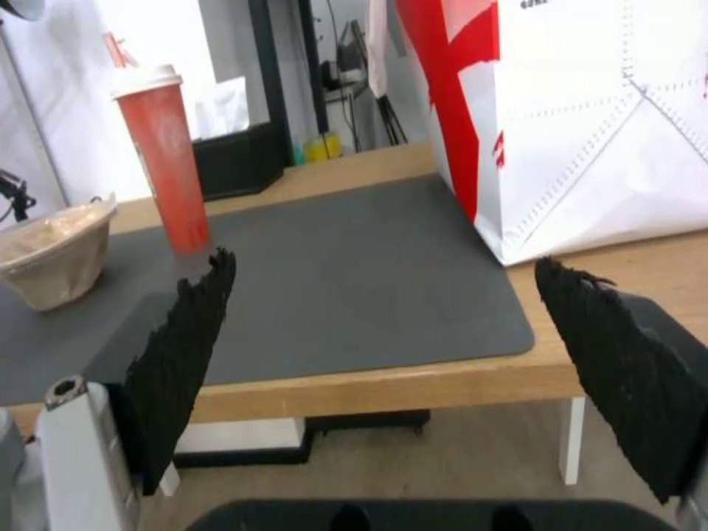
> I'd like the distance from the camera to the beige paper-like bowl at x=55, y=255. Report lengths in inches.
Approximately 16.2 inches.
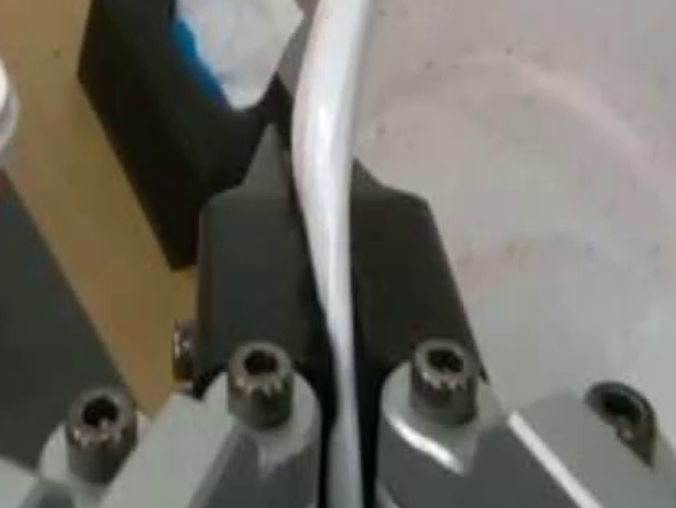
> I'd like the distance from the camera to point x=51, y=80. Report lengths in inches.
Approximately 28.4 inches.
